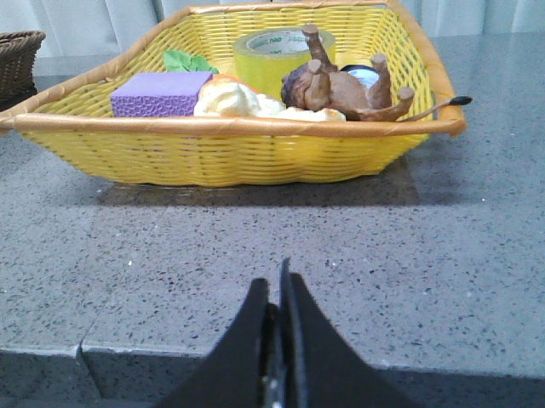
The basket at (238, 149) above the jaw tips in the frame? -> Yes.
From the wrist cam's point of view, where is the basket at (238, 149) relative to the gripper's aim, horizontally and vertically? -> 0.023 m left and 0.007 m up.
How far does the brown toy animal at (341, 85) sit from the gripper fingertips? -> 0.200 m.
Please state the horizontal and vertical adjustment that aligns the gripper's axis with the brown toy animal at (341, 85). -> 0.043 m right and 0.041 m up.
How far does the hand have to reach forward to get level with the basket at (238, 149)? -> 0.151 m.
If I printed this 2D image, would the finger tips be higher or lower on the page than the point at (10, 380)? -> Higher.
